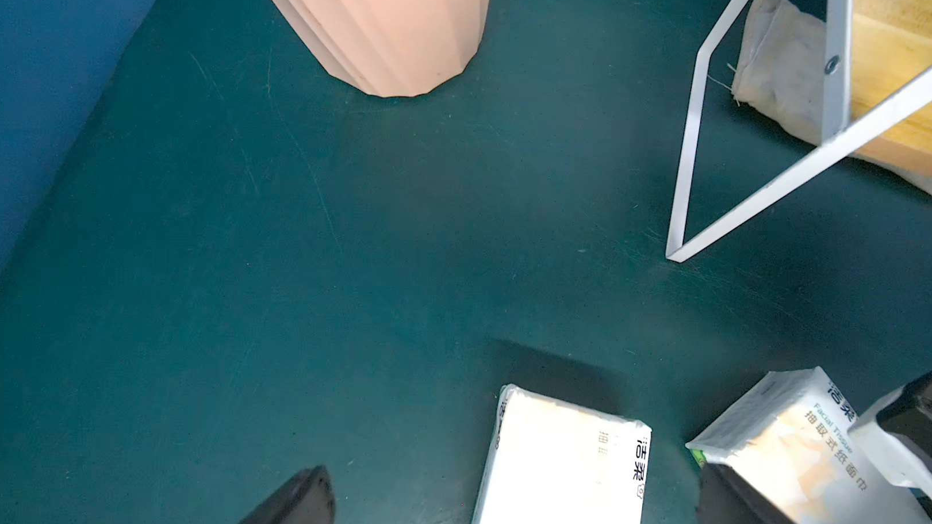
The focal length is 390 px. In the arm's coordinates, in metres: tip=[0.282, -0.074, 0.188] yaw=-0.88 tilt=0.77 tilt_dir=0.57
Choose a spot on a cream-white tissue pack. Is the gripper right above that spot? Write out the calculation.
Cream-white tissue pack: pixel (778, 435)
Going straight down, the gripper lands at: (485, 402)
Error right in the picture ≈ 0.170 m
Error up in the picture ≈ -0.014 m
Picture right, in the arm's axes = (cos(yaw), sin(yaw)) = (cos(-0.88), sin(-0.88)) = (0.637, -0.771)
Picture up, in the arm's axes = (-sin(yaw), cos(yaw)) = (0.771, 0.637)
Move = error right * picture right + error up * picture up = 0.170 * (0.637, -0.771) + (-0.014) * (0.771, 0.637) = (0.097, -0.140) m
Target = tip + move = (0.282, -0.074) + (0.097, -0.140) = (0.379, -0.214) m
Distance to move = sqrt(0.097^2 + (-0.140)^2) = 0.170 m
Lined up (within 0.02 m)? 0.170 >= 0.02, so no
